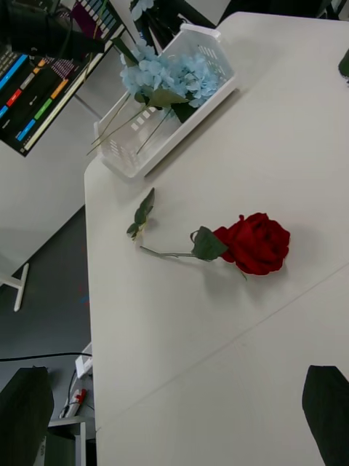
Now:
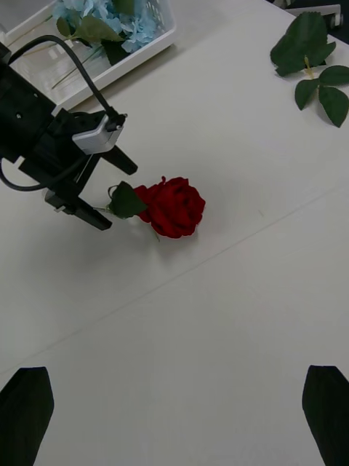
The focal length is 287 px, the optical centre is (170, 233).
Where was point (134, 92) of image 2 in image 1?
[205, 141]
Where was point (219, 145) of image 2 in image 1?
[297, 172]
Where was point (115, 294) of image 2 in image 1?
[209, 338]
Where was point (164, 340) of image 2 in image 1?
[265, 387]
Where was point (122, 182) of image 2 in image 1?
[201, 227]
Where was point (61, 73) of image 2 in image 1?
[142, 139]
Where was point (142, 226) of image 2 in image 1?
[227, 267]
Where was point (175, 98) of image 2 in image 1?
[245, 137]
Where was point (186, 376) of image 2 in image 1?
[296, 431]
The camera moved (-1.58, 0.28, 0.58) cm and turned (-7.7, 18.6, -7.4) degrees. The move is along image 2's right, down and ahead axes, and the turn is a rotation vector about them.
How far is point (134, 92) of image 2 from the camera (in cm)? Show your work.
In image 1: (205, 141)
Lens distortion: small
With the camera's turn undone = (205, 141) rotated by (7.7, -18.6, 7.4) degrees = (125, 95)
Shift in x = 125 - 134 = -9 px, too small to triangulate
Depth ~ 58.4 cm
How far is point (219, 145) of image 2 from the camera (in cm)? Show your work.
In image 1: (297, 172)
Lens distortion: small
With the camera's turn undone = (297, 172) rotated by (7.7, -18.6, 7.4) degrees = (208, 148)
Shift in x = 208 - 219 = -11 px
Pixels from centre = 208 - 170 = 38 px
Depth = (focal length * move right - pixels from centre * move ahead) / shift = (287 * (-1.58) - 38 * 0.58) / (-11) = (-453.46 - 22.04) / (-11) = -475.5 / (-11) = 43.2 cm
